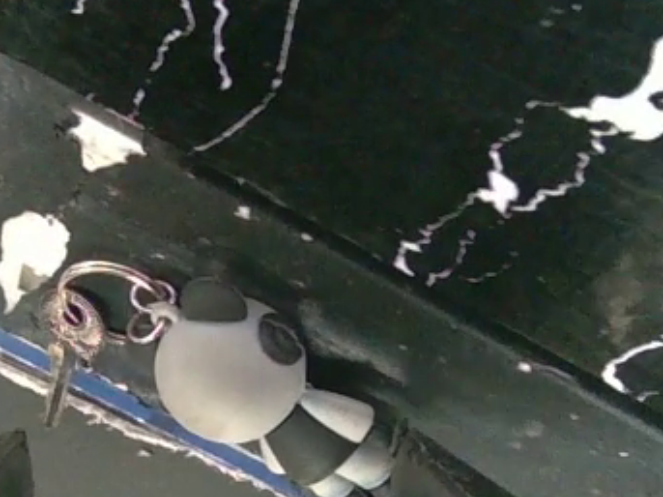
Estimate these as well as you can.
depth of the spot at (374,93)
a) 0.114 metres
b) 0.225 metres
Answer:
a
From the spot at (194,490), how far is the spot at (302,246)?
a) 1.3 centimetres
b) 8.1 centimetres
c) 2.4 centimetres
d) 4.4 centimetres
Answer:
b
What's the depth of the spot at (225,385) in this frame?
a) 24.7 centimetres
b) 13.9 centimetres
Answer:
b
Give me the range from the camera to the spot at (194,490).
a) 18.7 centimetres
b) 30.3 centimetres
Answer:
a
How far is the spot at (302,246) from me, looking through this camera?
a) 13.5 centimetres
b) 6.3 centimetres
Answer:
a
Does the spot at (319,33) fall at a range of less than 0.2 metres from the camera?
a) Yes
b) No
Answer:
a
